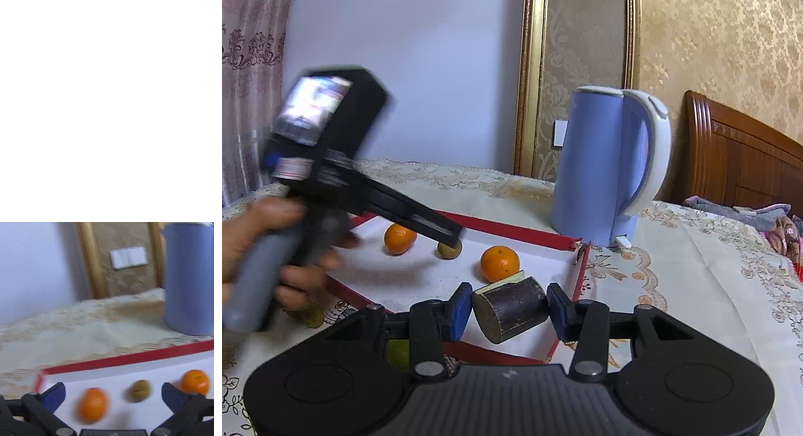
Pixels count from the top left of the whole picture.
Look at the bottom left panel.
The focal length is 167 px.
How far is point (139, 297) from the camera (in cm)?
53.0
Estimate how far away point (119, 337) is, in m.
0.362
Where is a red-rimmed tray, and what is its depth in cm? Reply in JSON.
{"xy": [130, 357], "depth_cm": 25.5}
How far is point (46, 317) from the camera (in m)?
0.528
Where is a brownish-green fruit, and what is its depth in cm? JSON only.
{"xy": [138, 390], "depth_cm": 20.8}
